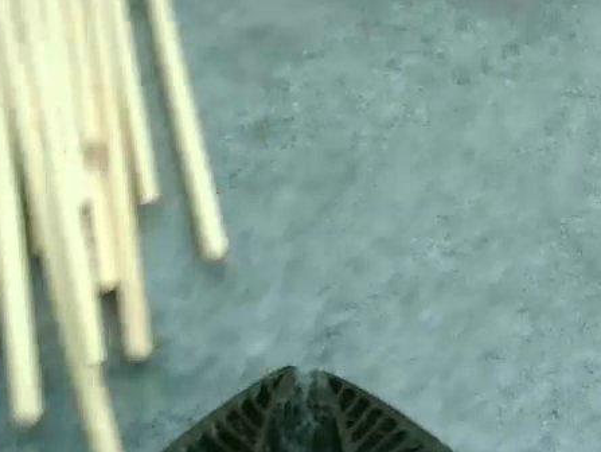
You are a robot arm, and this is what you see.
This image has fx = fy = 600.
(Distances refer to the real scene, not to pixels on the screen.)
<question>How far are point (278, 34) and point (452, 191) from each other? Tell me briefly.</question>
<answer>About 7.4 centimetres apart.</answer>
<question>What's the distance from my viewpoint to point (529, 202)? Tell me briefly.</question>
<answer>Around 19.9 centimetres.</answer>
<question>What's the as-the-crow-flies distance from point (529, 202) to point (245, 51)? Tell me briefly.</question>
<answer>They're about 10.4 centimetres apart.</answer>
<question>depth from camera for point (278, 34)
Tell me briefly.</question>
<answer>Depth: 19.5 centimetres.</answer>
<question>How far away does point (245, 51) sit from the point where this was shot? Tell me briefly.</question>
<answer>Its depth is about 19.1 centimetres.</answer>
<question>Let me know the depth of point (452, 191). Tell me briefly.</question>
<answer>I'd estimate 19.4 centimetres.</answer>
